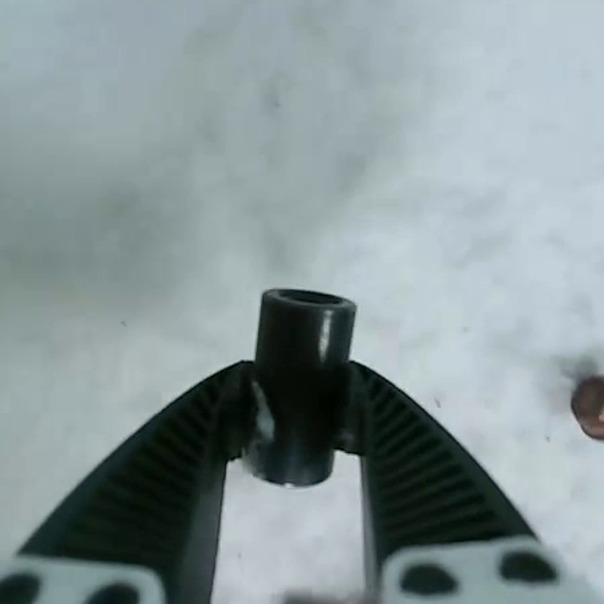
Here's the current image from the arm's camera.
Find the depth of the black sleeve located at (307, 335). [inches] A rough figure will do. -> 5
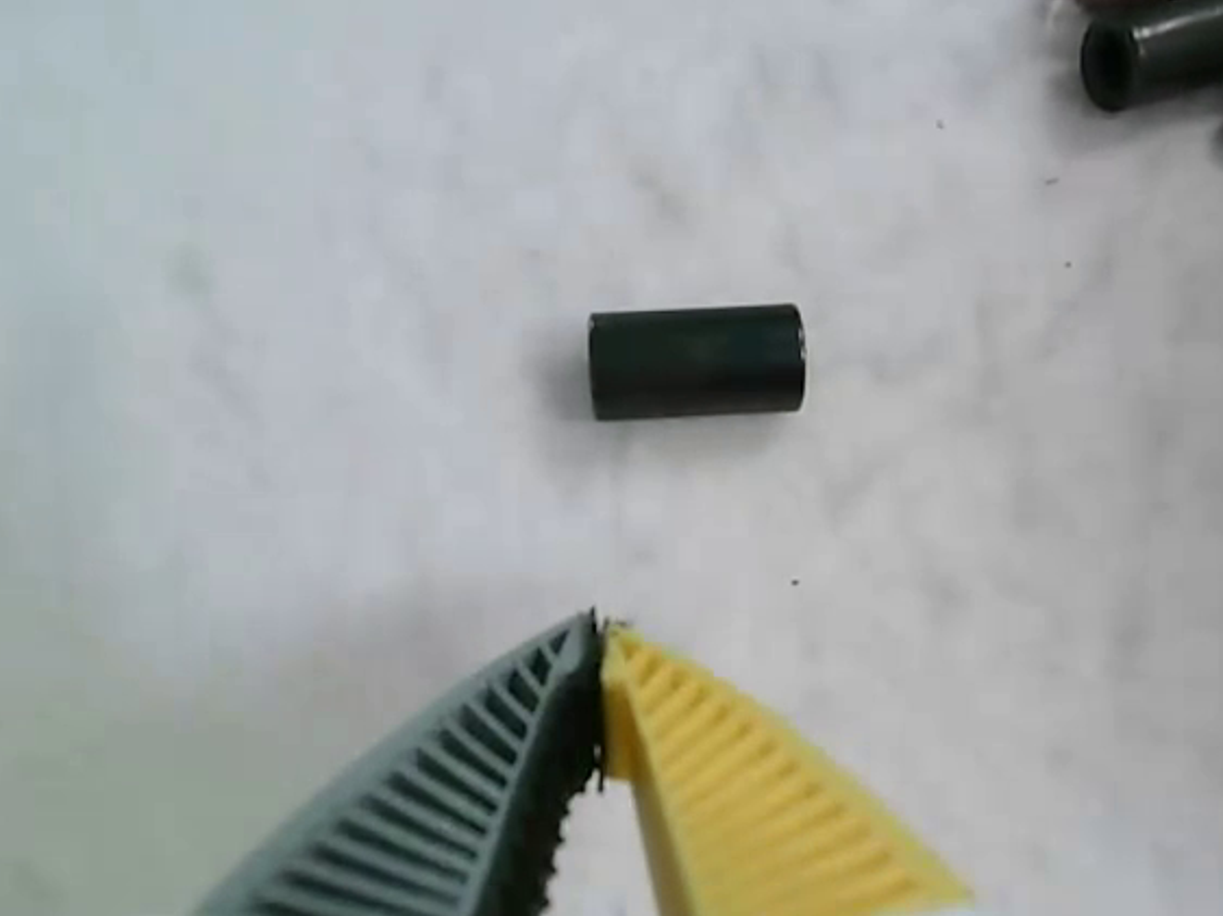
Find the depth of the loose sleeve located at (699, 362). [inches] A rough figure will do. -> 6
